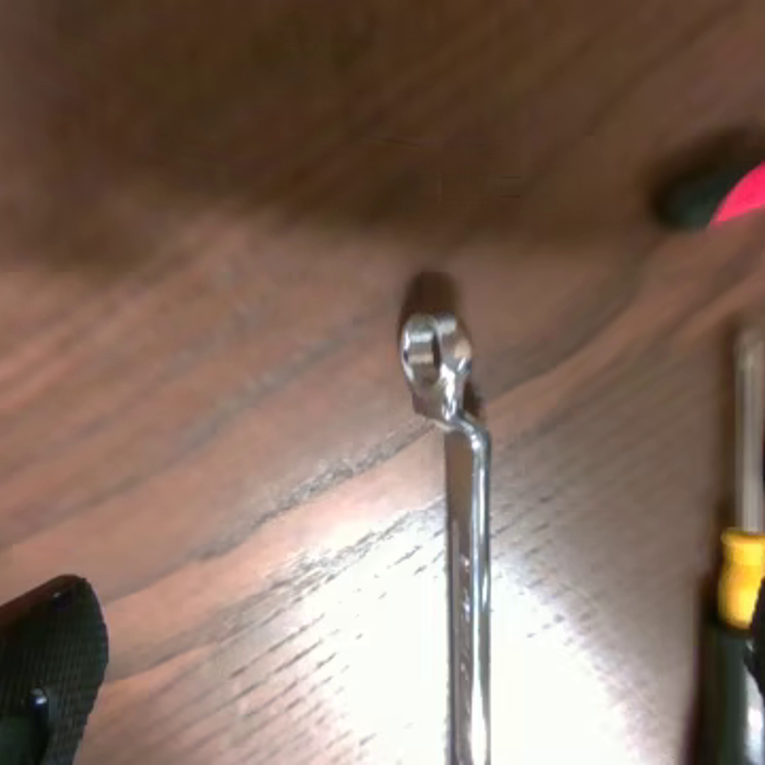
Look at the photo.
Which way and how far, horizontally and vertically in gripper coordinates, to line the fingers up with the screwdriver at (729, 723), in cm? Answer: Right: 8.5cm / down: 9.1cm.
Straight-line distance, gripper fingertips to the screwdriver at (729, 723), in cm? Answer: 13.8cm.
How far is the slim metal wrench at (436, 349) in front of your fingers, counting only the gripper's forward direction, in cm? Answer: 8.1cm.
